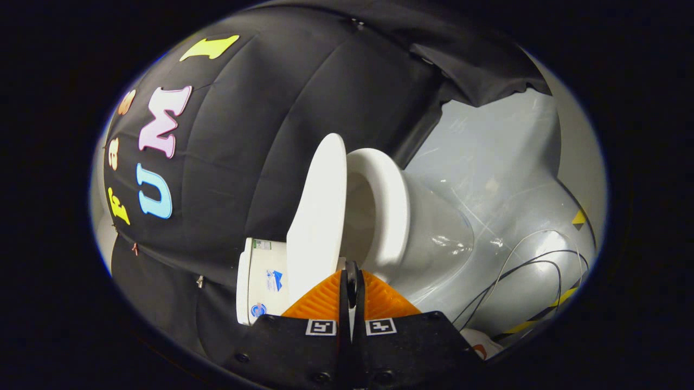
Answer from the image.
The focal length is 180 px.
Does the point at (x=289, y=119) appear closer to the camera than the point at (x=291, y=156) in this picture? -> yes
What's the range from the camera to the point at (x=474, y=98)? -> 0.623 m
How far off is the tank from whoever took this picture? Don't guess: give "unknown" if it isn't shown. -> 0.427 m
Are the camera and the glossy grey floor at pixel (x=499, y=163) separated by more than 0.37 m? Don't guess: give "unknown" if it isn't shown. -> yes
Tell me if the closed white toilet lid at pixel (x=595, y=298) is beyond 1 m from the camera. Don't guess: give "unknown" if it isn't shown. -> unknown
